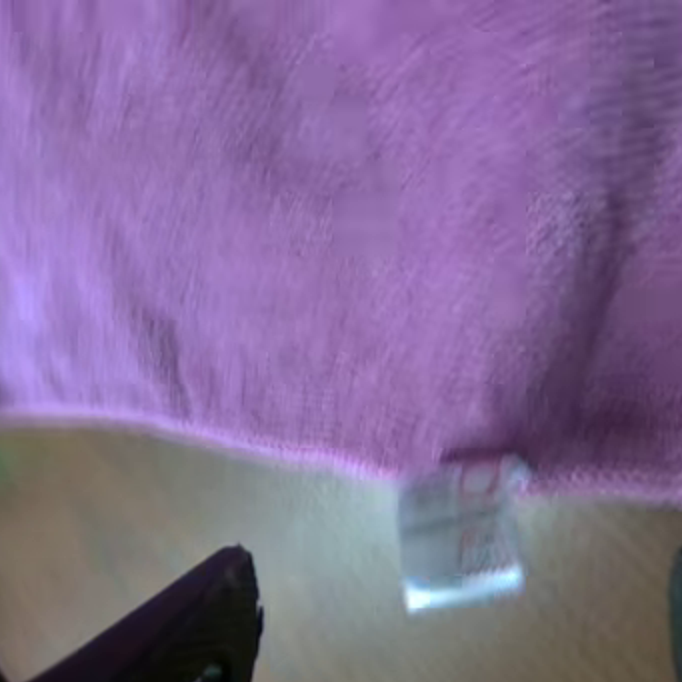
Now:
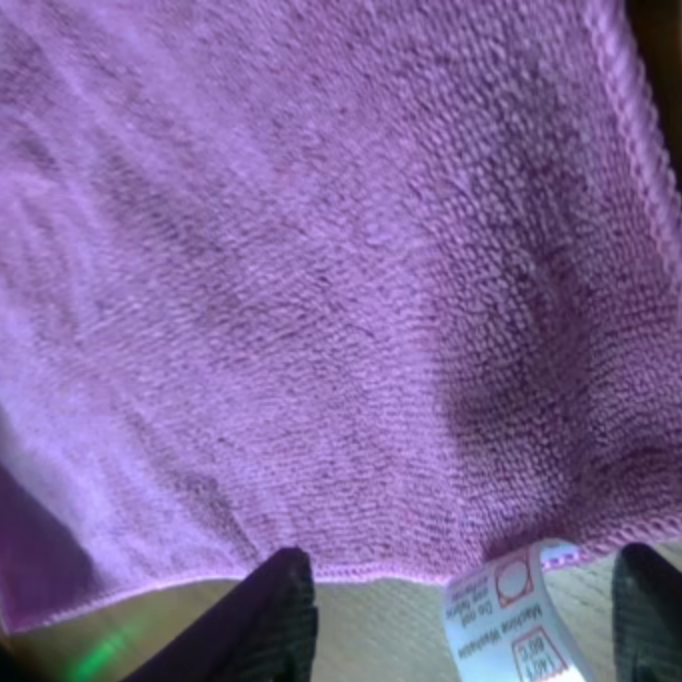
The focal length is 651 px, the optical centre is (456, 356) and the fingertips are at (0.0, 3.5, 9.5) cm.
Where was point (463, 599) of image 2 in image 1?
[424, 484]
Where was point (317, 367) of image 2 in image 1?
[335, 238]
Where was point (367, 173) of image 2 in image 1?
[477, 65]
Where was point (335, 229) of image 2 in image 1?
[414, 110]
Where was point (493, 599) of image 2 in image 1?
[453, 491]
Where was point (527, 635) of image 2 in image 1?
[480, 528]
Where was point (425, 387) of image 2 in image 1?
[438, 292]
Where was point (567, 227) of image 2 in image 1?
[643, 183]
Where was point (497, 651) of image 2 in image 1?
[445, 534]
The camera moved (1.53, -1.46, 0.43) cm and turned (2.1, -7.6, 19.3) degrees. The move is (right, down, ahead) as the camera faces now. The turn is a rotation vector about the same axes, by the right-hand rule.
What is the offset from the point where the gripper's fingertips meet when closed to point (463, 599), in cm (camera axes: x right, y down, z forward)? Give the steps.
Same point in image 1: (424, 484)
Lens distortion: small
With the camera's turn undone = (424, 484) rotated by (-2.1, 7.6, -19.3) degrees = (558, 498)
Disparity in y = 498 − 599 = -101 px
Pixels from centre = 498 − 356 = 142 px
Depth = (focal length × move down − pixels from centre × move ahead) / disparity = (651 × (-1.46) − 142 × 0.43) / (-101) = (-950.46 − 61.06) / (-101) = -1011.52 / (-101) = 10.0 cm
Right of the camera = (x − centre x) × depth / focal length = (463 − 456) × 10.0 / 651 = 0.1 cm
Down from the camera = (y − centre y) × depth / focal length = (599 − 356) × 10.0 / 651 = 3.7 cm
Offset = (right, down, depth) − fingertips = (0.1, 3.7, 10.0) − (0.0, 3.5, 9.5) = (0.1, 0.2, 0.5) cm
Would closing now pinch that exact spot? yes
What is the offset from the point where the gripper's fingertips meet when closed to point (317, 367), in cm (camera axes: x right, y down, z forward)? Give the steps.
Same point in image 1: (335, 238)
Lens distortion: small
With the camera's turn undone = (335, 238) rotated by (-2.1, 7.6, -19.3) degrees = (394, 295)
Disparity in x = 394 − 317 = 77 px
Pixels from centre = 394 − 456 = -62 px
Depth = (focal length × move right − pixels from centre × move ahead) / disparity = (651 × 1.53 − (-62) × 0.43) / 77 = (996.03 − (-26.66)) / 77 = 1022.69 / 77 = 13.3 cm
Right of the camera = (x − centre x) × depth / focal length = (317 − 456) × 13.3 / 651 = -2.8 cm
Down from the camera = (y − centre y) × depth / focal length = (367 − 356) × 13.3 / 651 = 0.2 cm
Offset = (right, down, depth) − fingertips = (-2.8, 0.2, 13.3) − (0.0, 3.5, 9.5) = (-2.8, -3.3, 3.8) cm
Would closing now pinch that exact spot? no
